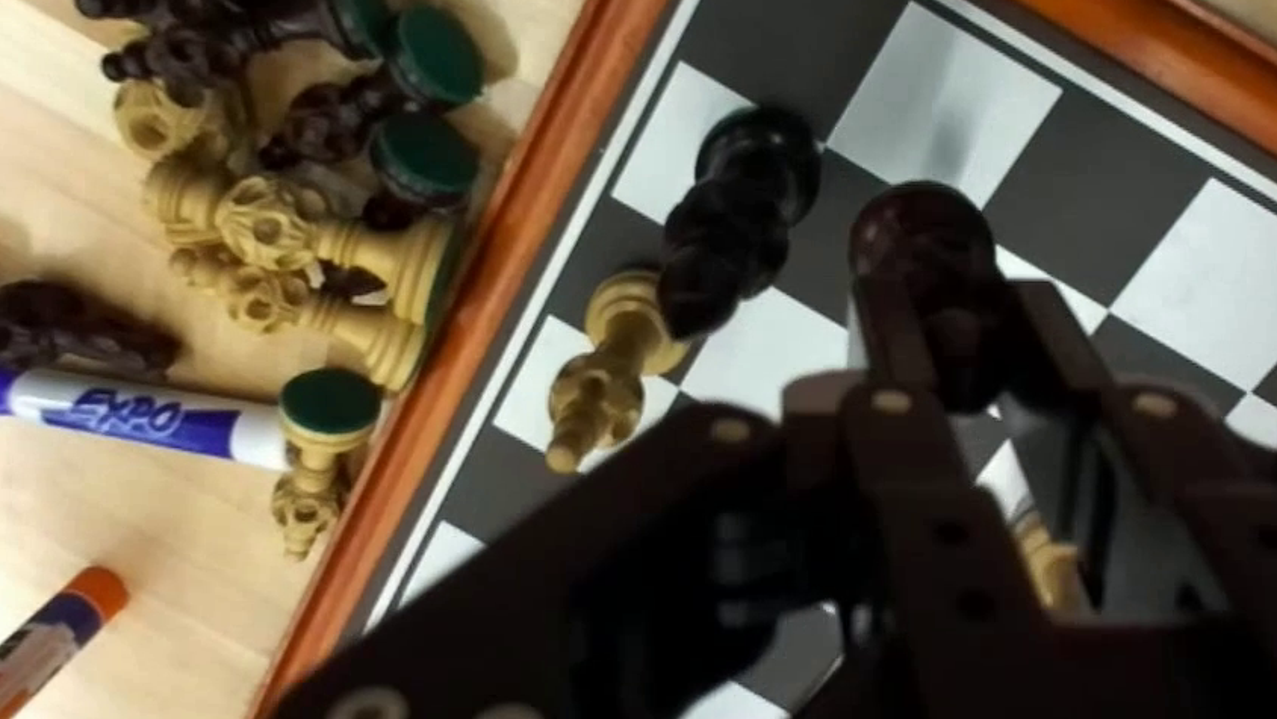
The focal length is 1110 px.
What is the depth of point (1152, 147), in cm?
25.3
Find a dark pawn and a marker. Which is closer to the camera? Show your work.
Dark pawn: pixel (745, 224), depth ≈ 21.5 cm
Marker: pixel (86, 403), depth ≈ 33.0 cm
Depths: 21.5 < 33.0
Answer: dark pawn
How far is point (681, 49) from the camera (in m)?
0.26
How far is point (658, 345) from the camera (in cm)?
27.3
